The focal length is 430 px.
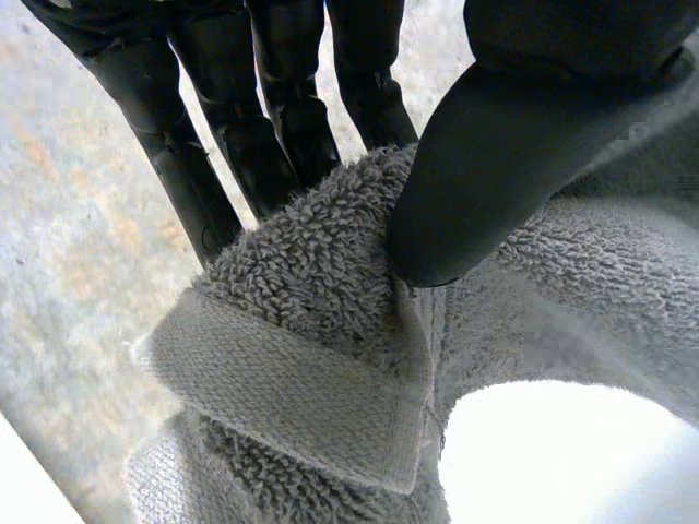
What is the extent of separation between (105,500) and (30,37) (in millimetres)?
679

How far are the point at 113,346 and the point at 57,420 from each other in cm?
12.9

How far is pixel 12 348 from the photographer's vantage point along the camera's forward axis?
0.601 m

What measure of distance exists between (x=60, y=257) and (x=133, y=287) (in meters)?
0.107

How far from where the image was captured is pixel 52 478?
61.7cm

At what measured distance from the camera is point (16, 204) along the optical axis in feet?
1.965

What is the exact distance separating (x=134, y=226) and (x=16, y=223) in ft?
0.500

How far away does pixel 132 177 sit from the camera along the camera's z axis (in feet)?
2.097

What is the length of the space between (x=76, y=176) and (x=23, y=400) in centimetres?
33.0

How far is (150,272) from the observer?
2.128 feet

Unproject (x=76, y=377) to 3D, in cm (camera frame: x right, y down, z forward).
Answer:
(-40.2, 16.4, 62.4)

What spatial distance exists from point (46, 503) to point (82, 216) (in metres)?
0.413

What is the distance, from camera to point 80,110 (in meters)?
0.616

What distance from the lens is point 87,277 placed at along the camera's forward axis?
0.626m

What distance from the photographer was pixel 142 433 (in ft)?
2.131

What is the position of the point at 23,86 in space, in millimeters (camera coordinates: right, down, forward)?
(-458, -251, 596)

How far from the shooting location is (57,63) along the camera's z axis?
606 mm

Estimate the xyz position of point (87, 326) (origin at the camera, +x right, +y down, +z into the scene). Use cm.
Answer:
(-38.7, 9.0, 62.7)
